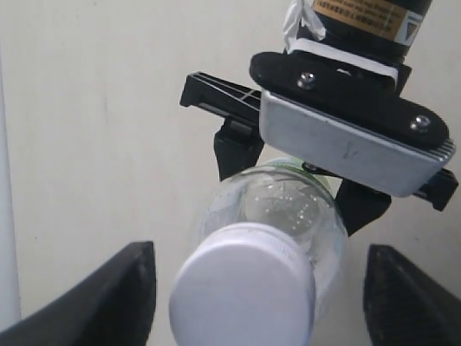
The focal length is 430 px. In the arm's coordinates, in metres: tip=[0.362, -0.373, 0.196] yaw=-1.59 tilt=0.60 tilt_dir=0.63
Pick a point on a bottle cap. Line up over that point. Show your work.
Bottle cap: pixel (243, 300)
Spot straight below the gripper: (265, 274)
Offset right in the image: about -0.003 m
Offset up in the image: about -0.005 m
Image right, in the arm's axes = (cos(yaw), sin(yaw)) = (cos(-1.59), sin(-1.59)) = (-0.019, -1.000)
Image up, in the arm's axes = (-sin(yaw), cos(yaw)) = (1.000, -0.019)
Move = offset right * image right + offset up * image up = -0.003 * (-0.019, -1.000) + (-0.005) * (1.000, -0.019) = (-0.005, 0.003) m
Target = tip + move = (0.362, -0.373) + (-0.005, 0.003) = (0.357, -0.370) m
Distance to move = sqrt((-0.005)^2 + 0.003^2) = 0.006 m
Lined up to begin with (within 0.02 m)? 0.006 < 0.02, so yes
